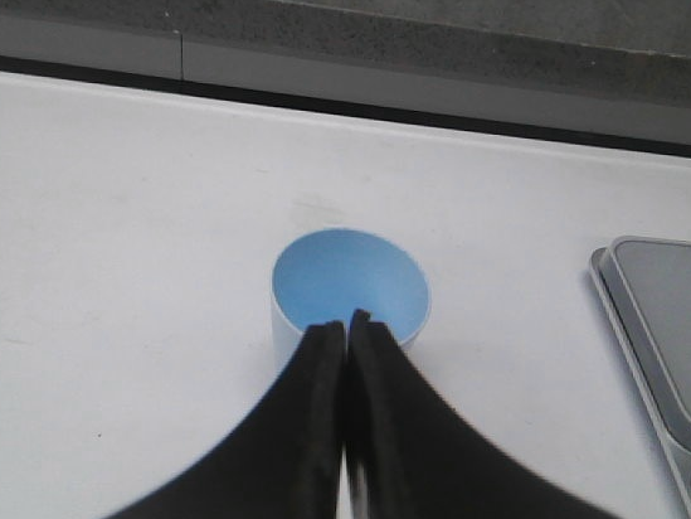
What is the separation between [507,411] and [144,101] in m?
0.363

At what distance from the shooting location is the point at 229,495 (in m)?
0.066

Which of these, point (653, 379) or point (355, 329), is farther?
point (653, 379)

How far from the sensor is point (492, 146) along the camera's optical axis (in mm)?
531

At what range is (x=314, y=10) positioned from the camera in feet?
1.507

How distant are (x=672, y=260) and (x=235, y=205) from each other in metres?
0.291

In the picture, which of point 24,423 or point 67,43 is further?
point 67,43

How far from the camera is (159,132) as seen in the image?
47.3 cm

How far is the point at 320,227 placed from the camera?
1.404 ft

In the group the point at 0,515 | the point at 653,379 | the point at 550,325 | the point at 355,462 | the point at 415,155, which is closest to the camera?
the point at 355,462

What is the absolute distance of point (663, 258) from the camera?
0.400m

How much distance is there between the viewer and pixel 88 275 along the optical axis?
370 mm

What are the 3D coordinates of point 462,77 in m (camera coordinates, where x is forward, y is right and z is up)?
(0.503, 0.097, 0.150)

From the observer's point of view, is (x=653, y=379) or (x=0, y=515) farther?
(x=653, y=379)

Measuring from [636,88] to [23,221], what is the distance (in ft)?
1.556

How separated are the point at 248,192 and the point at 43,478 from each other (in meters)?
0.223

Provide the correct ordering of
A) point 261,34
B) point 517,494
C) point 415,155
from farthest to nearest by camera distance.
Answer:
point 415,155
point 261,34
point 517,494

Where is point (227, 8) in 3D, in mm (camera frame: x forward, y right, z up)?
(458, -89, 190)

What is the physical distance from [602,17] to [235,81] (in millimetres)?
318

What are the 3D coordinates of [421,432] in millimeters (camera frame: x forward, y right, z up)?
(80, 10, -22)

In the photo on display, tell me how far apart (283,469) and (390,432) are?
0.051 ft

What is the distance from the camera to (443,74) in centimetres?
50.1

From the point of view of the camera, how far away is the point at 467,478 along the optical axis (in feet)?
0.228
